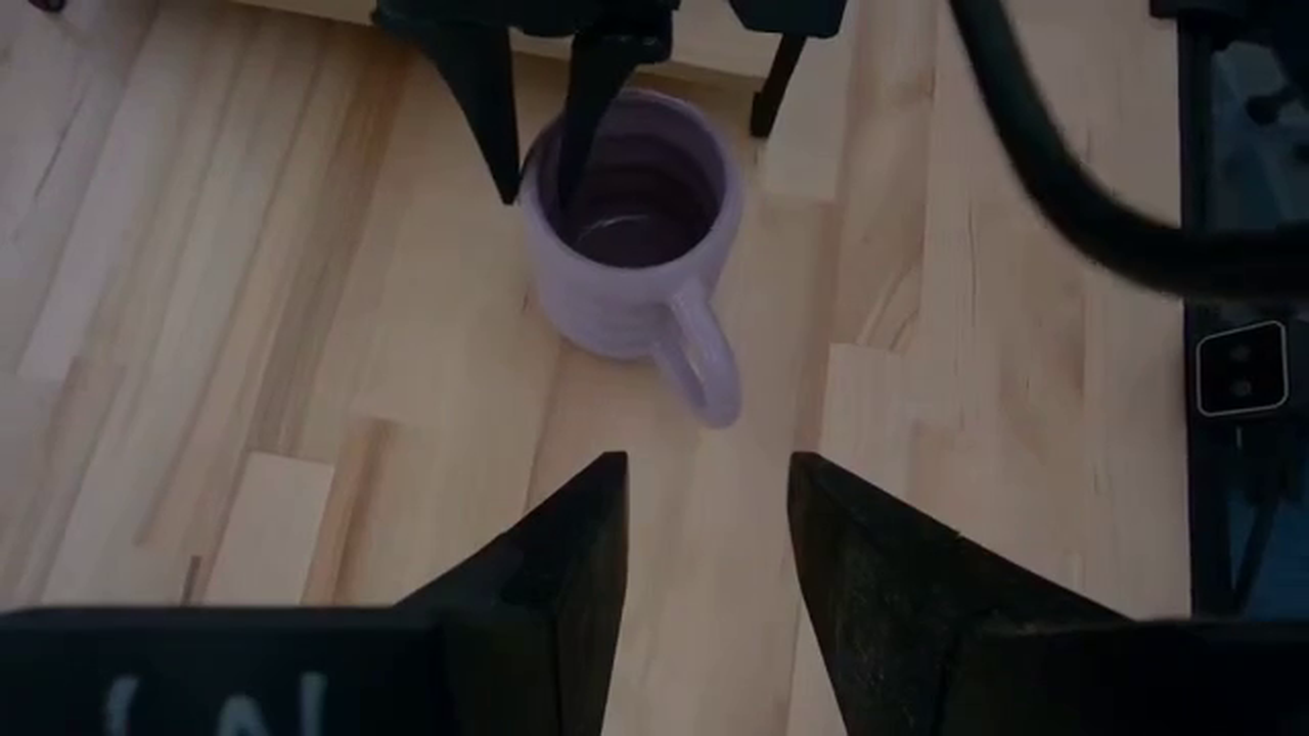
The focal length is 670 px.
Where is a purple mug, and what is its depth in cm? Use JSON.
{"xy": [628, 248], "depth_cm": 31.7}
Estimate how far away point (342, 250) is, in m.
0.34
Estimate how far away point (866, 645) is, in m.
0.08
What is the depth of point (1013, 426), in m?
0.34
